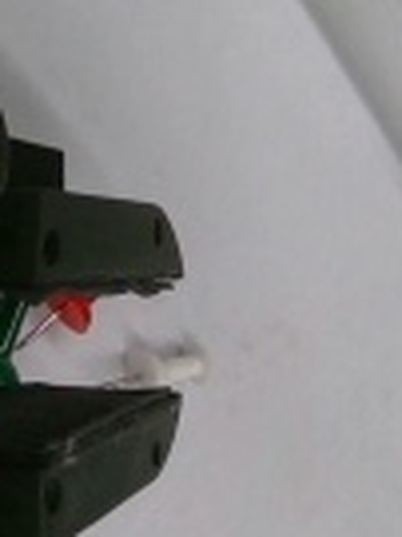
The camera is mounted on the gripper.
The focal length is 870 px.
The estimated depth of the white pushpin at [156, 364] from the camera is 14.2 centimeters.
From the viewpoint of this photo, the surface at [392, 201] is 17.3 centimeters away.
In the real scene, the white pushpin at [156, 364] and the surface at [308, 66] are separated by 5.9 centimeters, point to point.
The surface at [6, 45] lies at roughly 12.1 centimeters from the camera.
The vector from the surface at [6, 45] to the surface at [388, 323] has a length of 9.7 centimeters.
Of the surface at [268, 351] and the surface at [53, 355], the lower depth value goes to the surface at [53, 355].
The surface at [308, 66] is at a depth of 15.5 centimeters.
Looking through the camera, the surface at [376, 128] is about 16.8 centimeters away.
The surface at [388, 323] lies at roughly 17.9 centimeters from the camera.
